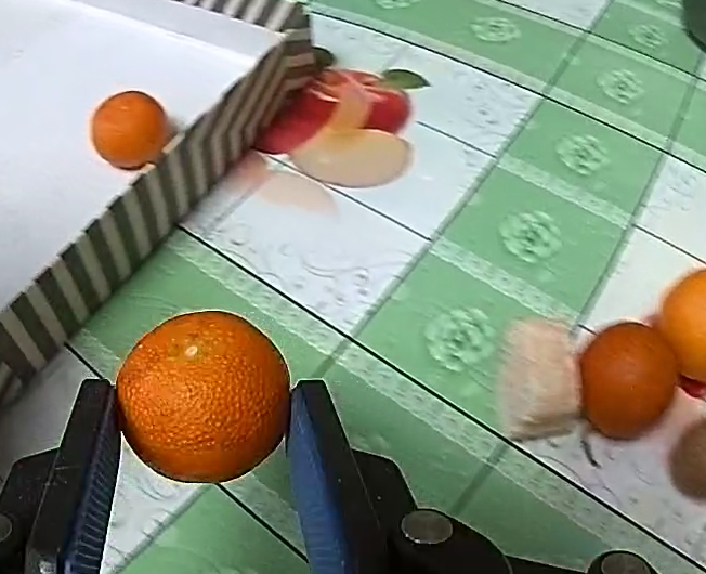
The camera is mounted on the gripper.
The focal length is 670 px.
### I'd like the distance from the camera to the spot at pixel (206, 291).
0.220 metres.

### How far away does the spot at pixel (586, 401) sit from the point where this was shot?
0.171 metres.

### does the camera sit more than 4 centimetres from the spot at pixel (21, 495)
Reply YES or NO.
YES.

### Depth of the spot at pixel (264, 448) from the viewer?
0.114 metres.

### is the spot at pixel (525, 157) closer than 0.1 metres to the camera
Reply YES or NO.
NO.

